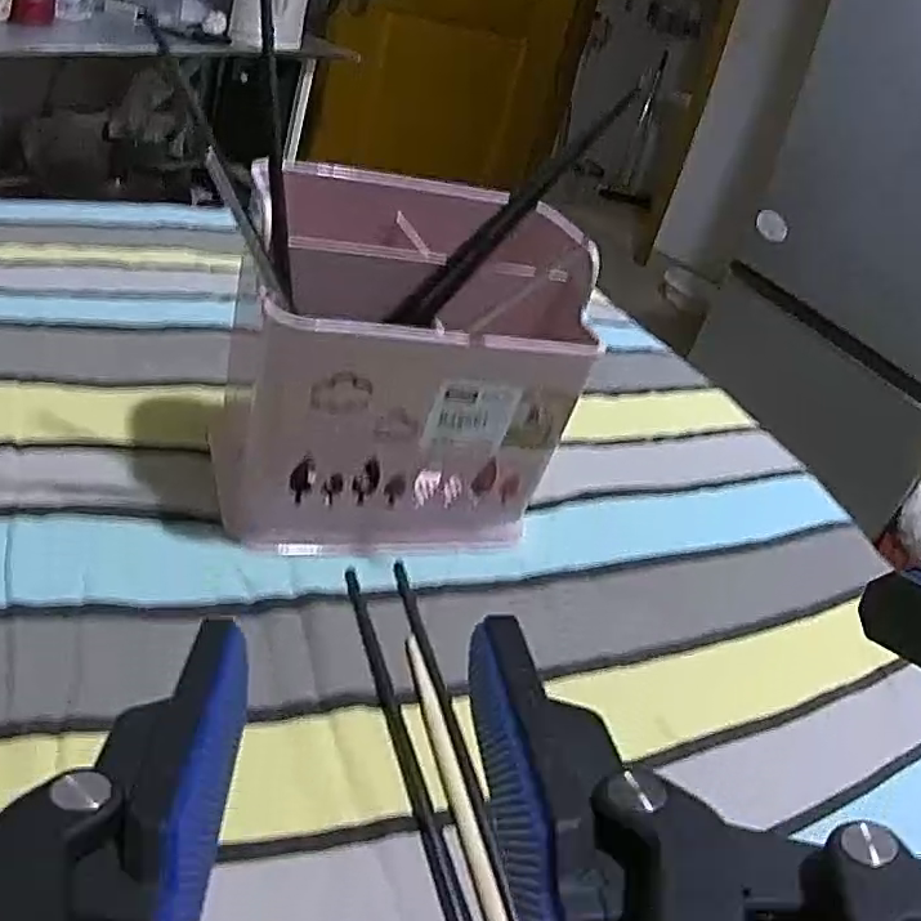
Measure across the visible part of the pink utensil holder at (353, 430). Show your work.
True size ≈ 17.3 cm
Opposite edges: (372, 550), (447, 184)
Size in the image = √((447 − 372)² + (550 − 184)²) = 374 px
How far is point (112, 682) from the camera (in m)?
0.26
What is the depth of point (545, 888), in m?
0.07
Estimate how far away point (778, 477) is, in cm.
46.7
